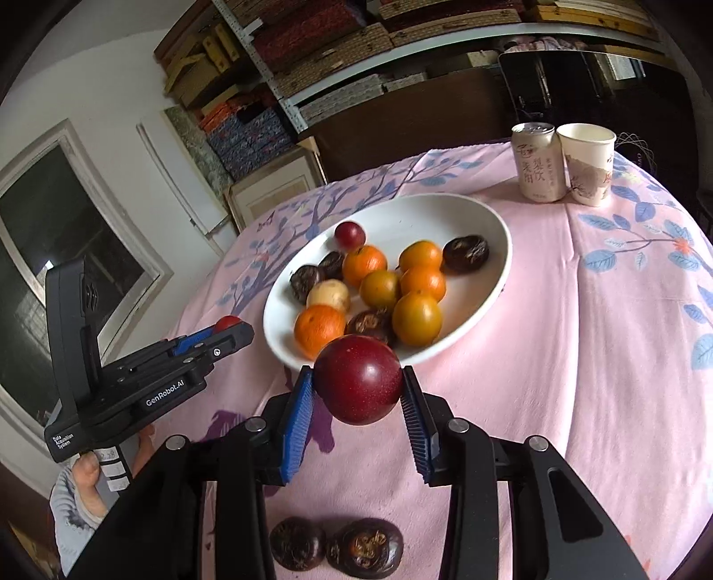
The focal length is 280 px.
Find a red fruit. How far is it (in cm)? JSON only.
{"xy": [357, 371], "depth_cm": 10.3}
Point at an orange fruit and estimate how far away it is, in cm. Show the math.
Pixel: (320, 323)
Opposite edges: (298, 343), (338, 310)
Apparent span = √((338 - 298)² + (343 - 310)²) = 52 px
Actual span ≈ 4.2 cm
Depth = focal length · actual span / apparent span = 280 · 4.2 / 52 = 22.6 cm
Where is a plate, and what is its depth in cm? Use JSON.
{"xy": [439, 218], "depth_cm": 30.1}
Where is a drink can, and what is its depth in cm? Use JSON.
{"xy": [535, 142], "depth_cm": 20.9}
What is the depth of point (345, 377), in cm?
10.2
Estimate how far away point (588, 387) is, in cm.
12.2
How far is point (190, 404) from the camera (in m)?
0.290
